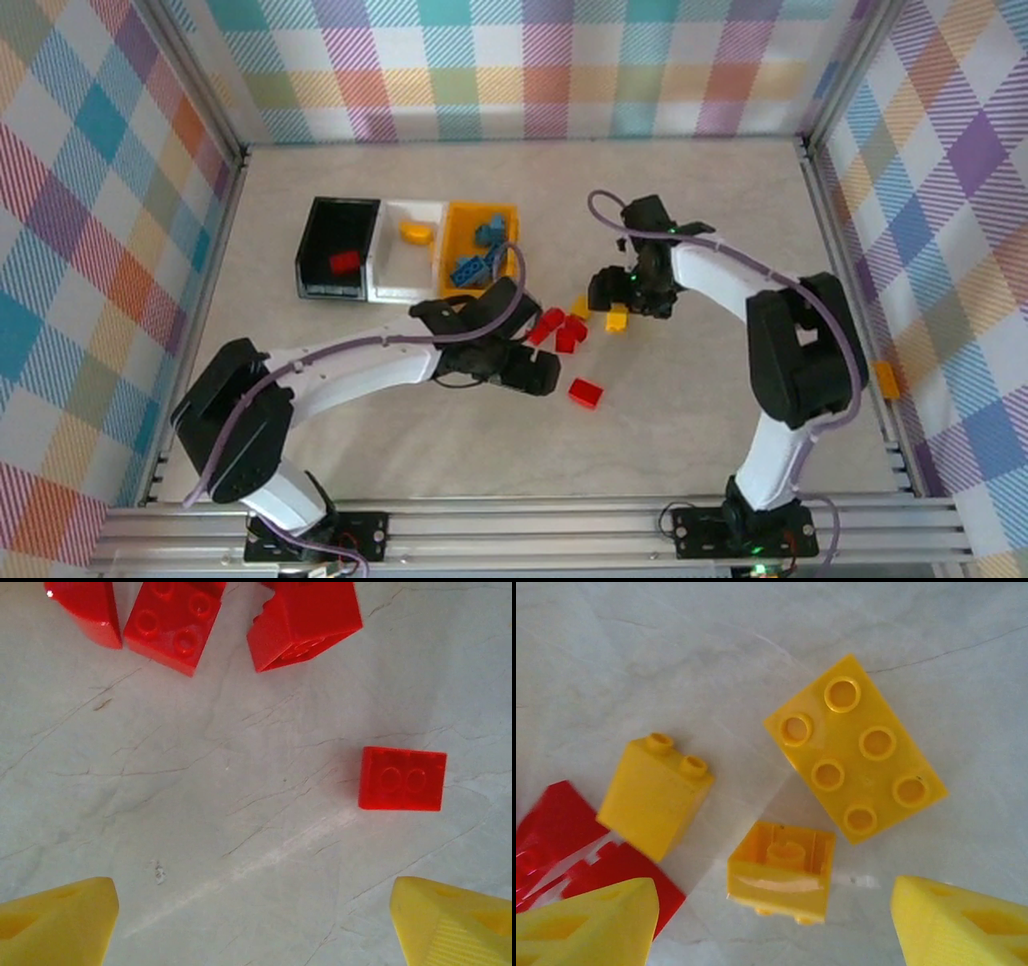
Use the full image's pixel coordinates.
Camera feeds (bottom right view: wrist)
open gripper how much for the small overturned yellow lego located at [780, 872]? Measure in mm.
32 mm wide.
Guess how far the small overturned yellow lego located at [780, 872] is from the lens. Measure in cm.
9.4 cm.
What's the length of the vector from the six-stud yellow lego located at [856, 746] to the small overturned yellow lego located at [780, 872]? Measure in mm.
About 43 mm.
